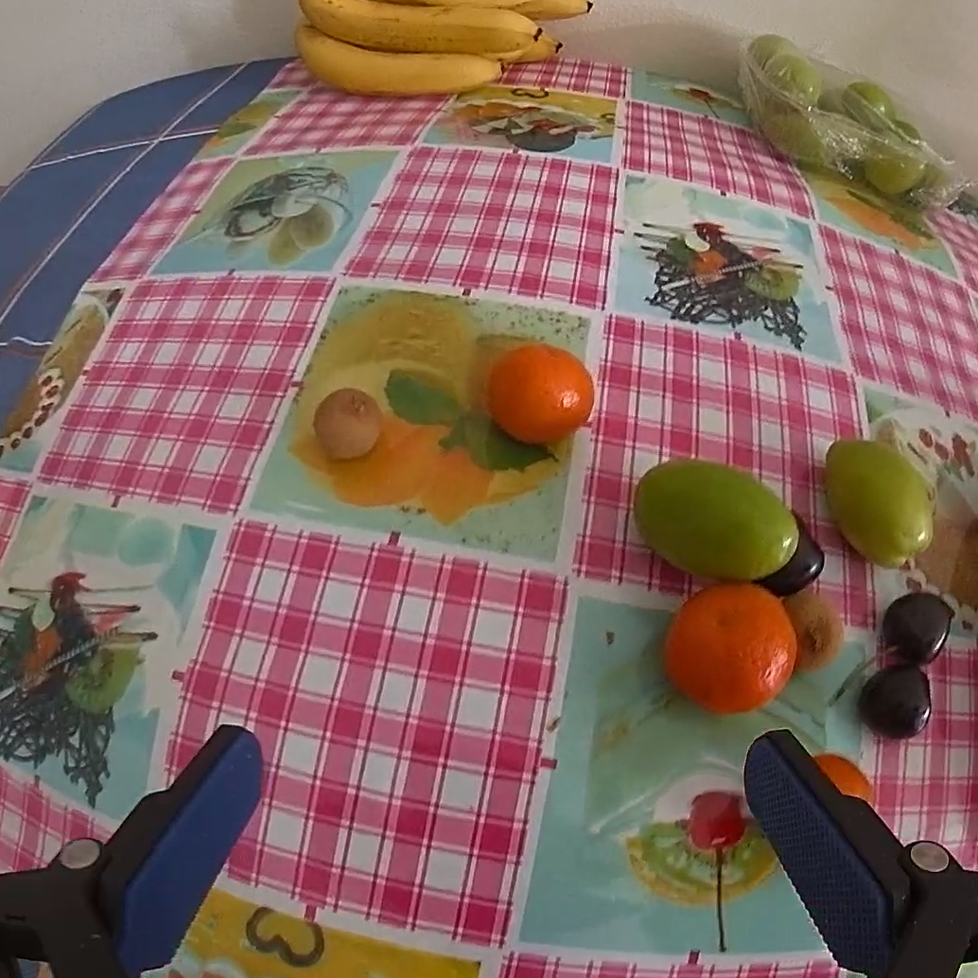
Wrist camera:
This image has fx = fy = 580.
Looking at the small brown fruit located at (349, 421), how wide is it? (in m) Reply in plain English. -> I'd put it at 0.024 m.
